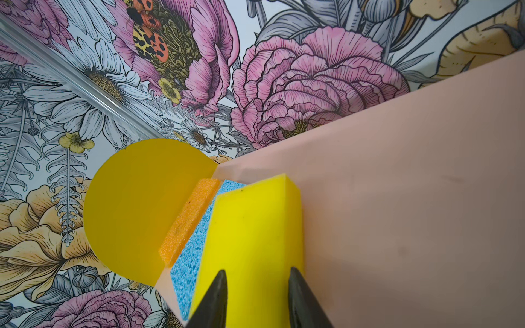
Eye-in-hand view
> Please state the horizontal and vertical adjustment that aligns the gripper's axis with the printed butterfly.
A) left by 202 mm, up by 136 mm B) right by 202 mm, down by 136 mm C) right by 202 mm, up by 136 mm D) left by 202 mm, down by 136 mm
A) left by 202 mm, up by 136 mm
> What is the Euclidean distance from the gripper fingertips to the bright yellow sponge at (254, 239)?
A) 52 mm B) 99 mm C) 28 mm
C) 28 mm
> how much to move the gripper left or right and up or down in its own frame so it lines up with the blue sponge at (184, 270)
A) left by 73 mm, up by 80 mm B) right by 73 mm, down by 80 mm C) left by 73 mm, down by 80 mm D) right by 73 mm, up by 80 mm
C) left by 73 mm, down by 80 mm
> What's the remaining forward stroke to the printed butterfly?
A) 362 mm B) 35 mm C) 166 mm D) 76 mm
A) 362 mm
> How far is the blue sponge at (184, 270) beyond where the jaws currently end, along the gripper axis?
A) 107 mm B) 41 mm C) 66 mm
C) 66 mm
